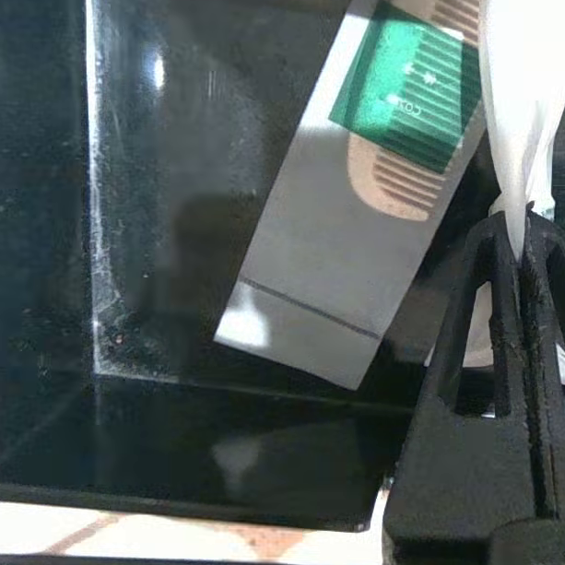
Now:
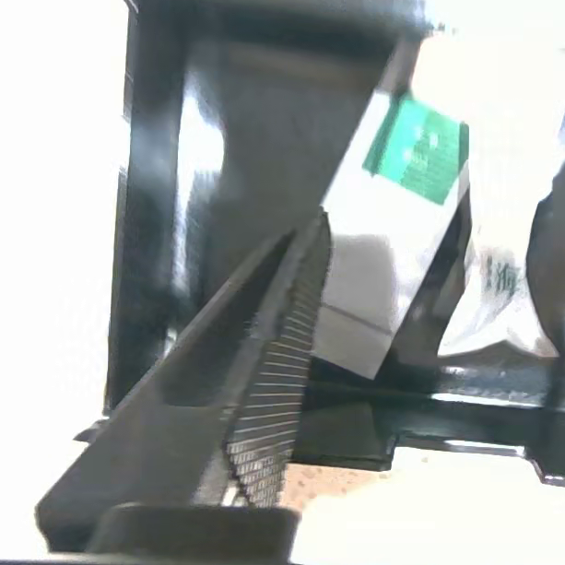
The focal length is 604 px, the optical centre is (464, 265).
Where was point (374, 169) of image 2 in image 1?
[347, 122]
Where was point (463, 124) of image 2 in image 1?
[467, 54]
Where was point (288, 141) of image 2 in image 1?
[229, 80]
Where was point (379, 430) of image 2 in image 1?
[365, 464]
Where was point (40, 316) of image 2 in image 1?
out of view
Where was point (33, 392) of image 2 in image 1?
out of view
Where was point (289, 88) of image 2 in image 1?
[227, 3]
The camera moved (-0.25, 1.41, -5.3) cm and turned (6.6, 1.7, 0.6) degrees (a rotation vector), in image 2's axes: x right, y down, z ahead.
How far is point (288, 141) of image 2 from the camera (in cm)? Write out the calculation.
Match in image 1: (229, 80)
Lens distortion: small
With the camera's turn undone = (229, 80) rotated by (-6.6, -1.7, -0.6) degrees = (213, 155)
Shift in x = 213 - 288 = -75 px
Pixels from centre = 213 - 464 = -251 px
Depth = (focal length * move right - pixels from centre * move ahead) / shift = (604 * (-0.25) - (-251) * (-5.3)) / (-75) = (-151 - 1330.3) / (-75) = -1481.3 / (-75) = 19.8 cm
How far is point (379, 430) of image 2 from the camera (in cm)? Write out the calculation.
Match in image 1: (365, 464)
Lens distortion: small
With the camera's turn undone = (365, 464) rotated by (-6.6, -1.7, -0.6) degrees = (344, 547)
Shift in y = 547 - 430 = 117 px
Pixels from centre = 547 - 265 = 282 px
Depth = (focal length * move down - pixels from centre * move ahead) / shift = (604 * 1.41 - 282 * (-5.3)) / 117 = (851.64 - (-1494.6)) / 117 = 2346.24 / 117 = 20.1 cm
